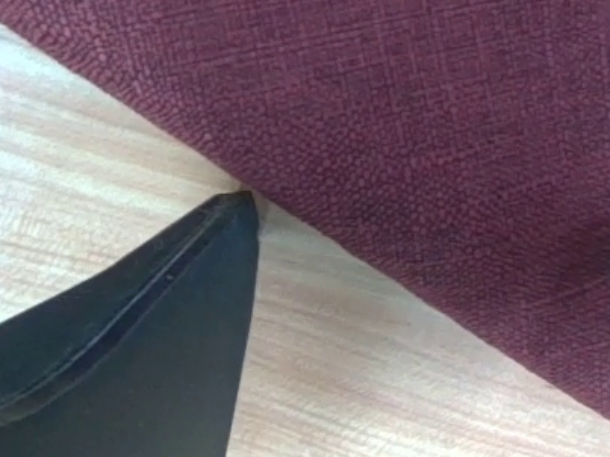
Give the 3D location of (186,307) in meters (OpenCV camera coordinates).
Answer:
(-0.013, 0.009, 0.114)

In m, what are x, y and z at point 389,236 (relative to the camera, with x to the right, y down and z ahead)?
(0.014, 0.001, 0.160)

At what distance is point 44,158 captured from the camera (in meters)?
0.15

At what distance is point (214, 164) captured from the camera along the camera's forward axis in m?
0.15

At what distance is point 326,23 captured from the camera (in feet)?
0.47

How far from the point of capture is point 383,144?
0.501 feet

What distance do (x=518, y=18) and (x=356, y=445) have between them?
8.2cm

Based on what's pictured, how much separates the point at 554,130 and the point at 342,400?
6.0cm

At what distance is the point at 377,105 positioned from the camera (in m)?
0.15

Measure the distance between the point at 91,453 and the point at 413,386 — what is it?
3.78 inches

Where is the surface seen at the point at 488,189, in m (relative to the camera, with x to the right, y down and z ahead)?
(0.030, -0.006, 0.157)

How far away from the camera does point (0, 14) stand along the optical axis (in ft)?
0.46

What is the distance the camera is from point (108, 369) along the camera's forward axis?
0.297 ft

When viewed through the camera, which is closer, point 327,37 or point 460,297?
point 327,37

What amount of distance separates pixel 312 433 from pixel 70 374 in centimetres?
9.7

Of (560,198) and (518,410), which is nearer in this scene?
(560,198)

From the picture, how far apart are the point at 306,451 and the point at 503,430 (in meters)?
0.04

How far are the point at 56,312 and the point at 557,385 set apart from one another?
0.10 metres

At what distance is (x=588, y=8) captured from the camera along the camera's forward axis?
14.5cm

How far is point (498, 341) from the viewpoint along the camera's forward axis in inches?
6.72
